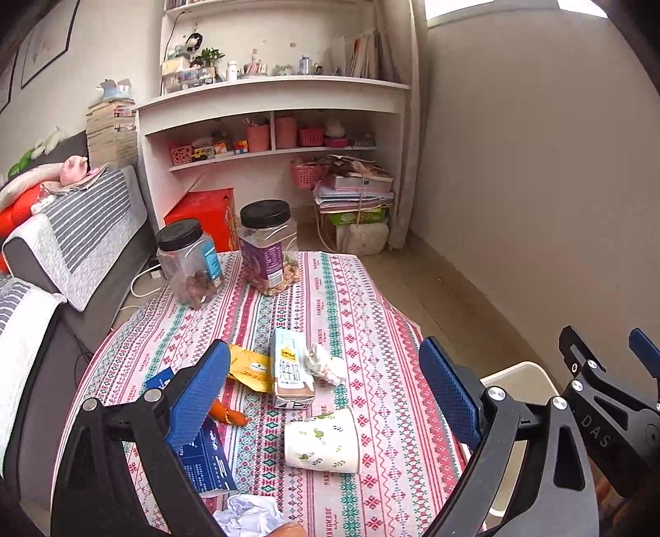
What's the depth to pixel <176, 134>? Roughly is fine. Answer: 35 in
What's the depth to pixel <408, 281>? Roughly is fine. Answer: 38 in
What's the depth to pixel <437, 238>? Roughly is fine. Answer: 38 in
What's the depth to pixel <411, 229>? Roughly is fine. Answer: 44 in
